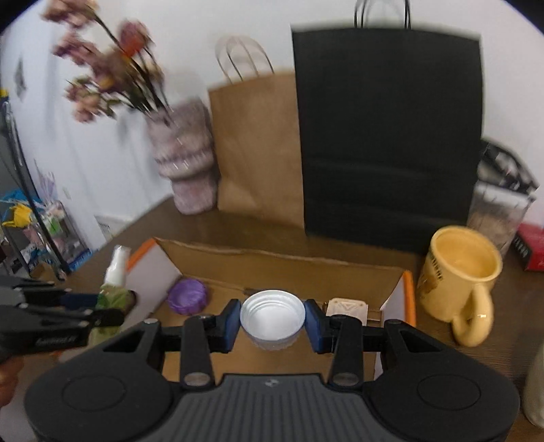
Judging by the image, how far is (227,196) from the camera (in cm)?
51.3

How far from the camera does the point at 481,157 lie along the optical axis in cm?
22.3

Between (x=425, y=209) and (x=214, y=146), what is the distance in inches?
16.54

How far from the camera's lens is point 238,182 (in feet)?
1.60

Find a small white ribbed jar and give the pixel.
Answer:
(272,321)

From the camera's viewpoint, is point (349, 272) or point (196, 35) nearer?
point (349, 272)

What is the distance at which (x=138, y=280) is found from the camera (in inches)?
11.85

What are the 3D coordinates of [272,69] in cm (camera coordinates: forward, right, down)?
(37.5, -0.1, -31.5)

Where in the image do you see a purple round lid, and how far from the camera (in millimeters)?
(187, 295), 307 millimeters

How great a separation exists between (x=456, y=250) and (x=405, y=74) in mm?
223

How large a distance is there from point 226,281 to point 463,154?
36.0 cm

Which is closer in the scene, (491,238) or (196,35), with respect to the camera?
(491,238)

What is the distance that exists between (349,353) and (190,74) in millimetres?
590

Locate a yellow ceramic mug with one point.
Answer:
[458,271]

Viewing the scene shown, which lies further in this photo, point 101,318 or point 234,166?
point 234,166

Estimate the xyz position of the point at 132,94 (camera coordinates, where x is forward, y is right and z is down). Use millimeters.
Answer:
(377, -278, -298)

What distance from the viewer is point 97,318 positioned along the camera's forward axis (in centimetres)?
17.3

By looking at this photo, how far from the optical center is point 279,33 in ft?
1.07

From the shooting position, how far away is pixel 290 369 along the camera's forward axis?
235mm

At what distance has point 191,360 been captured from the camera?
0.213ft
